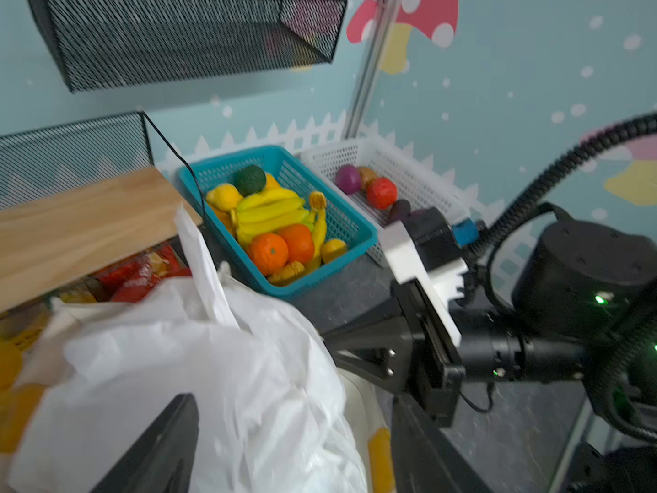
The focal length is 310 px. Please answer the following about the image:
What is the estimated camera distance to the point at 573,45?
54.8cm

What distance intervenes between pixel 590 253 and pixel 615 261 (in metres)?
0.012

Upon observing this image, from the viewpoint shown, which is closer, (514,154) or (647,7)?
(647,7)

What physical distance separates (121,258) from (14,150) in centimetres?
24.7

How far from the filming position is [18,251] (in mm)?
312

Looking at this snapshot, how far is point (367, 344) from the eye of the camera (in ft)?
0.827

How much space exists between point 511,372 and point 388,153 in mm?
669

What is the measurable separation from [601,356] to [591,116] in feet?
1.629

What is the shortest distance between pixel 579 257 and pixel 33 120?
0.622 m

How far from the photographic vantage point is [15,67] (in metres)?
0.341

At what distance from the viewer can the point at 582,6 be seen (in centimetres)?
52.6

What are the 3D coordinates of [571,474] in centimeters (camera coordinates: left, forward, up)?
(-34.3, 49.9, -30.7)

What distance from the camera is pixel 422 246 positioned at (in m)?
0.207

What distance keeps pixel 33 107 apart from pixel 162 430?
53.0 cm

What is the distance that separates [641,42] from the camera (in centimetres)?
50.0

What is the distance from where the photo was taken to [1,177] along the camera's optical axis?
0.391 metres

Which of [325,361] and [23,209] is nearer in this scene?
[325,361]

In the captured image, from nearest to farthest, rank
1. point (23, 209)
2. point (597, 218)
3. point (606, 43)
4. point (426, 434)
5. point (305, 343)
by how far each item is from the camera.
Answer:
point (426, 434)
point (305, 343)
point (23, 209)
point (606, 43)
point (597, 218)

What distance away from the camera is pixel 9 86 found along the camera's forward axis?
0.345 metres

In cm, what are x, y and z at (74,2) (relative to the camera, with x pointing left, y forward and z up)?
(21.7, 23.0, 19.4)

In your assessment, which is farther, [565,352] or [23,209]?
[23,209]

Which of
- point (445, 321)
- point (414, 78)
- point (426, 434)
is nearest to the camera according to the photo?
point (426, 434)

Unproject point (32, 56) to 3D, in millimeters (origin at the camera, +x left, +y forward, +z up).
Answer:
(386, 347, 231)
